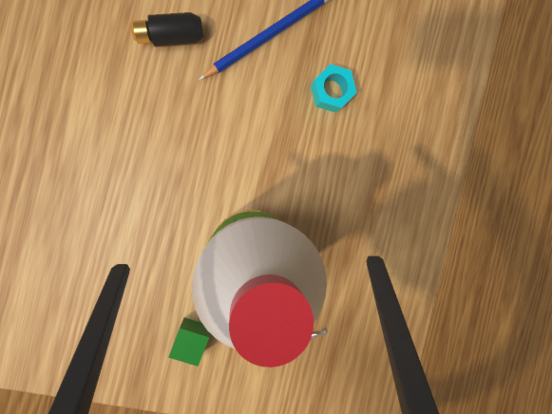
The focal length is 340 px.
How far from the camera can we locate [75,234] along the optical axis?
0.279m

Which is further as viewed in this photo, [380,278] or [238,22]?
[238,22]

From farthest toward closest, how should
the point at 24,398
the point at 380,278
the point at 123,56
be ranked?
the point at 24,398, the point at 123,56, the point at 380,278

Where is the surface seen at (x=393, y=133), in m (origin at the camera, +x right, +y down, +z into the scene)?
(0.106, -0.066, 0.307)

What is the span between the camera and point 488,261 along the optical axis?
0.990 metres

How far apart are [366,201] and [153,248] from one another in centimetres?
18.7

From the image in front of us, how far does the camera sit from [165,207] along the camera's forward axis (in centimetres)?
28.6

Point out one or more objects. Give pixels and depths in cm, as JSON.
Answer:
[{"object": "bottle", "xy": [265, 300], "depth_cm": 12.1}, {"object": "cube", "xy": [190, 342], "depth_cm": 26.8}, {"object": "plug", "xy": [168, 29], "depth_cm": 26.2}, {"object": "pencil", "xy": [271, 31], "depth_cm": 28.4}, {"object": "nut", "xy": [343, 83], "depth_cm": 29.0}]

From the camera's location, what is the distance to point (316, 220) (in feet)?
0.988

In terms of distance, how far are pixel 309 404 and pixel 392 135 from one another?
250 millimetres

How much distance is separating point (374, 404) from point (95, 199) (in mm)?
301

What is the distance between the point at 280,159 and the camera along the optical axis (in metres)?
0.296

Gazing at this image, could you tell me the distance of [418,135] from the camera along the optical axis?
0.310 meters

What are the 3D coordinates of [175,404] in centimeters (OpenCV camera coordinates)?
(-8.5, 16.7, 29.2)

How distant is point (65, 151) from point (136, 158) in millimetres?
54

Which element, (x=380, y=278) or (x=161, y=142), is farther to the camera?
(x=161, y=142)

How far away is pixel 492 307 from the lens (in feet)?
3.268

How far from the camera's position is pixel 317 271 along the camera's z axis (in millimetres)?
168
